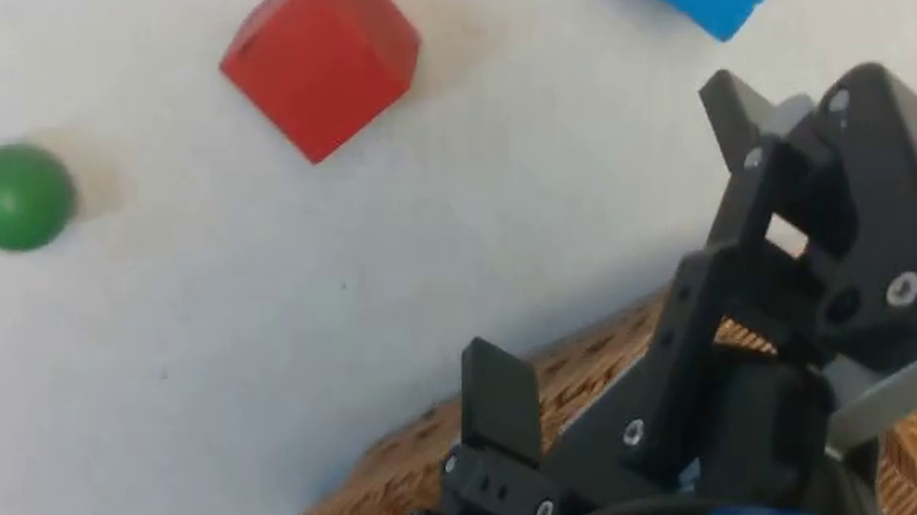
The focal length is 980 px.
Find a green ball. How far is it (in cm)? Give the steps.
Location: (20, 197)
Edge pixels: (25, 141), (25, 251)
Span in pixels = 251 - 141 = 110 px
Real span: about 4.6 cm
Depth = focal length * real span / span in pixels = 980 * 4.6 / 110 = 41.0 cm
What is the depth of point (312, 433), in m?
0.53
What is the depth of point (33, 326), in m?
0.49
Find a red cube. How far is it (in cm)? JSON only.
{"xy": [322, 55], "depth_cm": 34.5}
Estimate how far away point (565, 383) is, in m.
0.42
